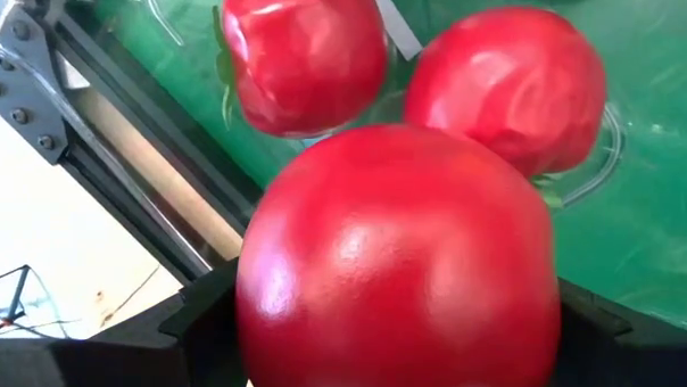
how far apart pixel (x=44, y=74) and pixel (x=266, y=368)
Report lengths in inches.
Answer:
8.6 in
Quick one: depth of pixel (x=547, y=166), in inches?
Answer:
4.7 in
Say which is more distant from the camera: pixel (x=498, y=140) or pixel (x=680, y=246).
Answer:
pixel (x=680, y=246)
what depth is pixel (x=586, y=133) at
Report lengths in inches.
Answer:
4.5 in
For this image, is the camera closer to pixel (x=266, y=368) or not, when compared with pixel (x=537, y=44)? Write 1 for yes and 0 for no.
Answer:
1
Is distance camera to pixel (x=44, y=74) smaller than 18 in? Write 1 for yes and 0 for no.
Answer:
1
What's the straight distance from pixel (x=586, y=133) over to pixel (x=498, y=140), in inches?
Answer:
1.1 in
